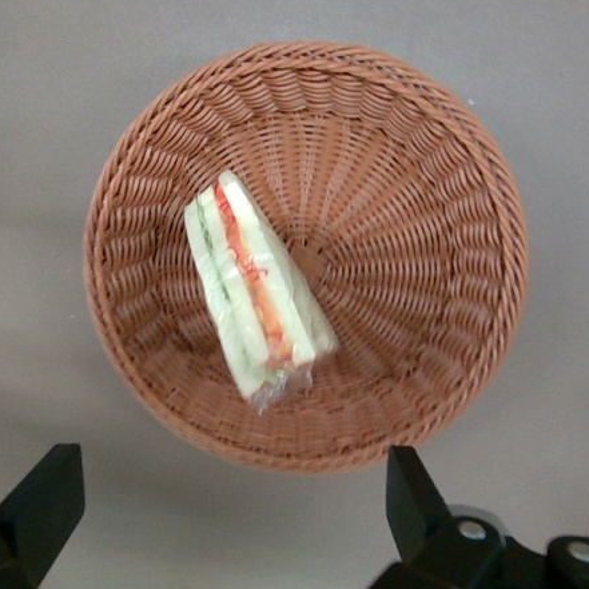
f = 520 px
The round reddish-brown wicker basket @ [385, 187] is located 10 in from the end effector's fingertips.
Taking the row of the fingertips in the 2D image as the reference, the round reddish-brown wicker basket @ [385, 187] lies above it.
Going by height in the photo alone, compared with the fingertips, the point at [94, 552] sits lower.
